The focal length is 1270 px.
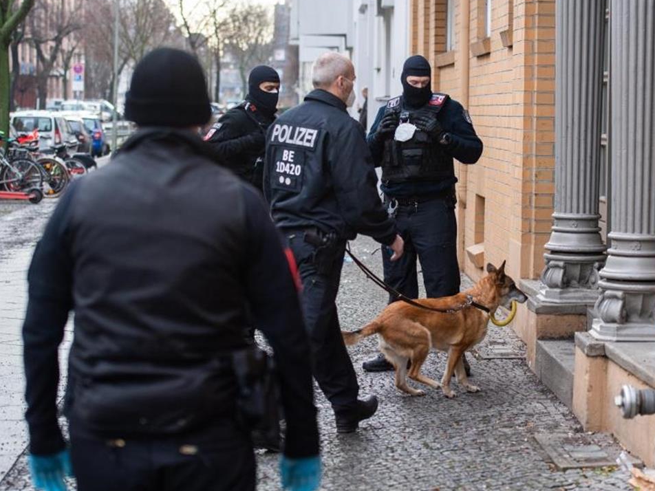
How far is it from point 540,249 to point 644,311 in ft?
8.63

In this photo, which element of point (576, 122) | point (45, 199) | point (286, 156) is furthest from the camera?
point (45, 199)

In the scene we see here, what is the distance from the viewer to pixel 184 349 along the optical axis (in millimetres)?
3023

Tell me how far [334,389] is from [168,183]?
3744mm

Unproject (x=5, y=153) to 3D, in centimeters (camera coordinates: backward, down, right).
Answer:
(-2505, -181, -634)

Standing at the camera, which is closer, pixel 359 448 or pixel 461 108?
pixel 359 448

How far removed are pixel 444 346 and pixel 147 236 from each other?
4787 millimetres

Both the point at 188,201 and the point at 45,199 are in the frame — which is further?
the point at 45,199

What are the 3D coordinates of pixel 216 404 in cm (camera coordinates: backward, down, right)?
(-304, 38, -27)

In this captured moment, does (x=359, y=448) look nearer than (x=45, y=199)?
Yes

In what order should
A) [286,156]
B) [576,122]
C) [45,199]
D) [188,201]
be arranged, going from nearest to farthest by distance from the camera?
1. [188,201]
2. [286,156]
3. [576,122]
4. [45,199]

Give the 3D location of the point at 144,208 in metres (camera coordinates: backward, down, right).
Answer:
(-3.05, -0.09, -0.44)

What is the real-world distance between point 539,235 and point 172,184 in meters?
6.42

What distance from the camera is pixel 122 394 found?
3005 mm

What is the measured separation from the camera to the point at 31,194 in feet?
80.3

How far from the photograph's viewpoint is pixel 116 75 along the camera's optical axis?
52382 millimetres

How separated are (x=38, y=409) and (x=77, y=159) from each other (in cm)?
2629

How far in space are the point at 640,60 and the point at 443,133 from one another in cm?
181

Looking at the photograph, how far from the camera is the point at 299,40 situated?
5337 centimetres

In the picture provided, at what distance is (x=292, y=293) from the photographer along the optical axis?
3216 mm

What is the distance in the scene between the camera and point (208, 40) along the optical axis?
73.5 metres

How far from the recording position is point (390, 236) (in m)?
6.55

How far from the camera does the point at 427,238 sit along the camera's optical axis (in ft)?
26.8
